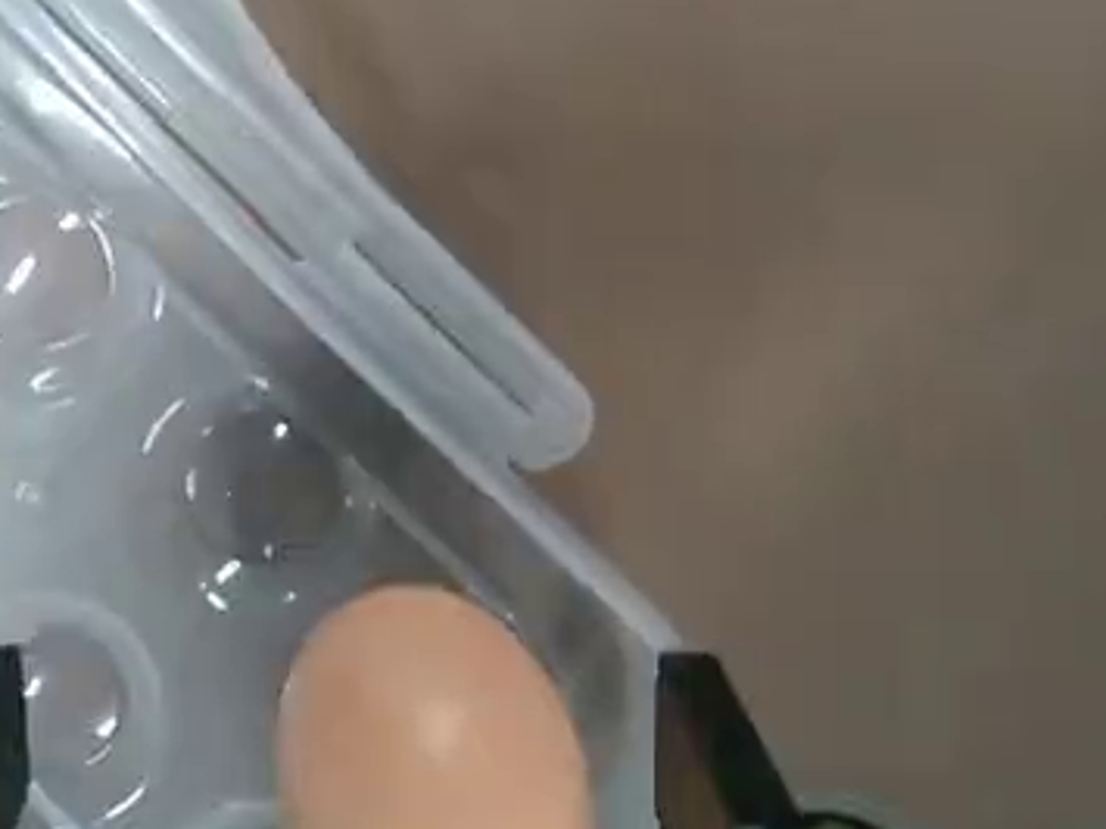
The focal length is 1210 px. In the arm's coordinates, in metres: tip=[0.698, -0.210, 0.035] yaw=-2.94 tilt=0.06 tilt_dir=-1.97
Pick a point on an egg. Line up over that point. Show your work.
Egg: at (437, 786)
Going straight down, the gripper lands at: (348, 657)
Offset right in the picture ≈ 0.011 m
Offset up in the picture ≈ -0.015 m
Picture right, in the arm's axes = (cos(yaw), sin(yaw)) = (cos(-2.94), sin(-2.94)) = (-0.980, -0.200)
Picture up, in the arm's axes = (-sin(yaw), cos(yaw)) = (0.200, -0.980)
Move = offset right * picture right + offset up * picture up = 0.011 * (-0.980, -0.200) + (-0.015) * (0.200, -0.980) = (-0.014, 0.012) m
Goal = tip + move = (0.698, -0.210) + (-0.014, 0.012) = (0.684, -0.198) m
Distance to move = sqrt((-0.014)^2 + 0.012^2) = 0.018 m
Lined up to begin with (within 0.02 m)? 0.018 < 0.02, so yes
